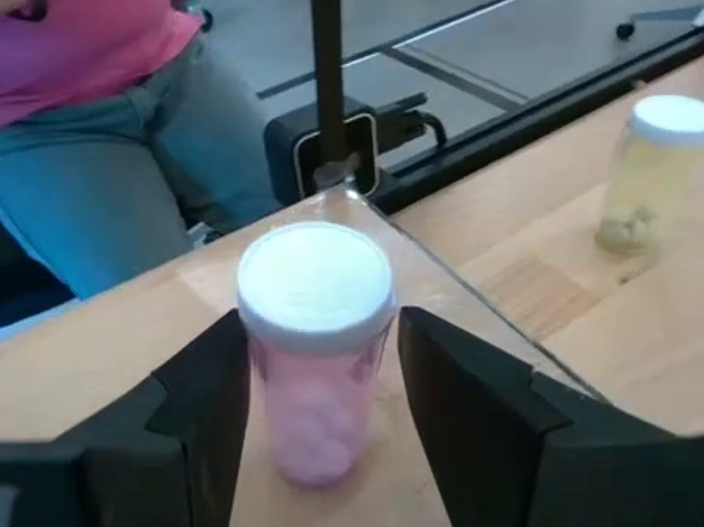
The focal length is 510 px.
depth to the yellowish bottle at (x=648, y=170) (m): 0.19
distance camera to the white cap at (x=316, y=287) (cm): 9
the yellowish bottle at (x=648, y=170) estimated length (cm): 7
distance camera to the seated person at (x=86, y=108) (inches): 26
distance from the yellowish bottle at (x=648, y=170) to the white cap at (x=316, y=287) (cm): 17
